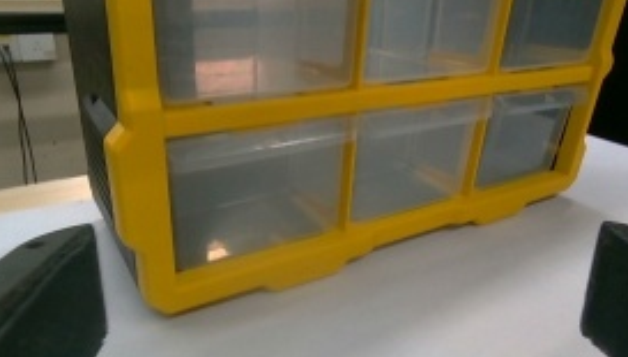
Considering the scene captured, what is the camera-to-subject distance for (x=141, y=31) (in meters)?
0.22

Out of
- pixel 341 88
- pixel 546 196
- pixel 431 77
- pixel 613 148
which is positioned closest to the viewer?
pixel 341 88

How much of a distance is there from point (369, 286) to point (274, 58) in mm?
157

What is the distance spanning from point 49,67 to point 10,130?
193 millimetres

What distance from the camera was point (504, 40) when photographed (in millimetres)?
364

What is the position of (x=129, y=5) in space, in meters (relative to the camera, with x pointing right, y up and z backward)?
(-0.077, 0.072, -0.210)

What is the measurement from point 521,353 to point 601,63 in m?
0.27

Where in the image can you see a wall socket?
[17, 44]

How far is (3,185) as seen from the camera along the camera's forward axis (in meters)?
1.31

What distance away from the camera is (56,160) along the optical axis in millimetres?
1369

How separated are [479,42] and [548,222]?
17.1 cm

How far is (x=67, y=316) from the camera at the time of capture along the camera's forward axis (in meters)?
0.08

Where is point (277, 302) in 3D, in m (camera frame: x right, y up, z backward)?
(-0.023, -0.077, -0.304)

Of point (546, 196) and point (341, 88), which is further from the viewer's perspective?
point (546, 196)

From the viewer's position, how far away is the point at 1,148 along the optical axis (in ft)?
4.20

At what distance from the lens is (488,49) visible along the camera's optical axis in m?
0.36

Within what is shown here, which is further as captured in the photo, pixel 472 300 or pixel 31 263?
pixel 472 300

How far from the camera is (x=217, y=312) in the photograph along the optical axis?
0.29 m
